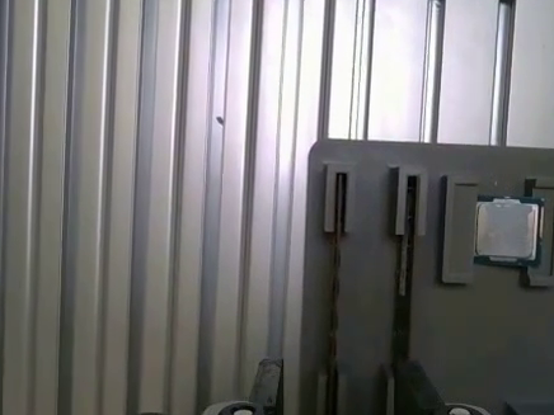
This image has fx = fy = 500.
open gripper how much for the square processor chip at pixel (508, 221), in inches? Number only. 1.3
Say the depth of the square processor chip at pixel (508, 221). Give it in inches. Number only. 10.5
